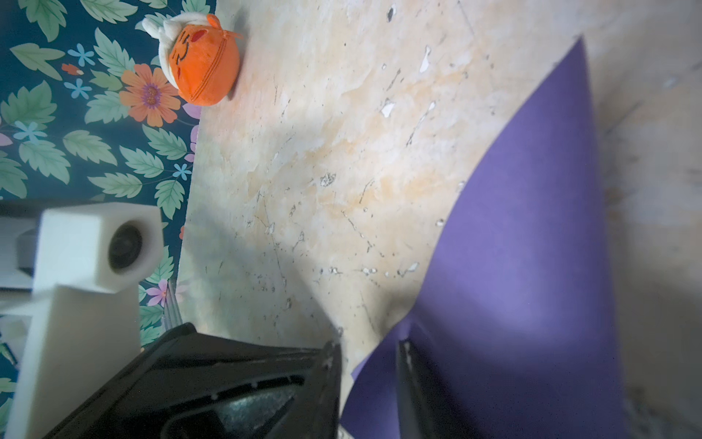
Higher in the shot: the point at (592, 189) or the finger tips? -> the point at (592, 189)
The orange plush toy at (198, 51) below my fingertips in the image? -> no
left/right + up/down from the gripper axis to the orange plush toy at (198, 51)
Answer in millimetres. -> 166 mm to the left and 115 mm up
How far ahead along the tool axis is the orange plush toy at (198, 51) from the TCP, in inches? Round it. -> 9 in
